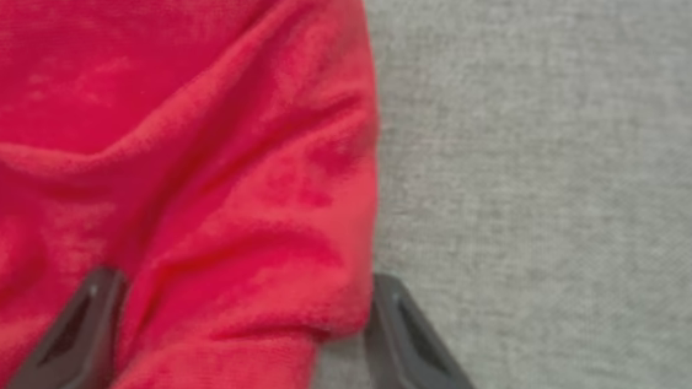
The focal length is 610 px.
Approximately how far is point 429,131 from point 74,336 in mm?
75

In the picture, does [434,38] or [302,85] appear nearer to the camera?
[302,85]

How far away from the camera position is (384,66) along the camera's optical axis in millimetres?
132

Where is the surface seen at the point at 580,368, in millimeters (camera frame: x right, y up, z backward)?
(34, -26, -93)

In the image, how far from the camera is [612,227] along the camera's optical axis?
107mm

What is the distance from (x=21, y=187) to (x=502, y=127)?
0.288 ft

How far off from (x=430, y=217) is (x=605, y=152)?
3.4 cm

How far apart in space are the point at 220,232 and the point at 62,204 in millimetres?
29

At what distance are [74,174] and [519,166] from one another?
0.256ft

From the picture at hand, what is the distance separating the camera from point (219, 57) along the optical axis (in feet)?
0.35

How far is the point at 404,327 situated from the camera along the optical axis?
0.304 feet

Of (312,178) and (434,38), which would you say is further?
(434,38)

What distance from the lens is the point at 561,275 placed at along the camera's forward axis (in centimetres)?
10.2

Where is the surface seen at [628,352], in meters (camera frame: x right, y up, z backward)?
(0.041, -0.024, -0.094)

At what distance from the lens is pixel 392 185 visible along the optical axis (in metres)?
0.11

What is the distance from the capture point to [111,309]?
8.9 cm

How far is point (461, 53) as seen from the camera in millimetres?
134

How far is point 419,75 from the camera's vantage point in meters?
0.13

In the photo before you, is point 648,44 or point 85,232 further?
point 648,44

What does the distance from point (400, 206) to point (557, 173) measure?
1.11 inches

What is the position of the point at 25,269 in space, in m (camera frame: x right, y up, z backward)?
(-0.055, -0.013, -0.096)
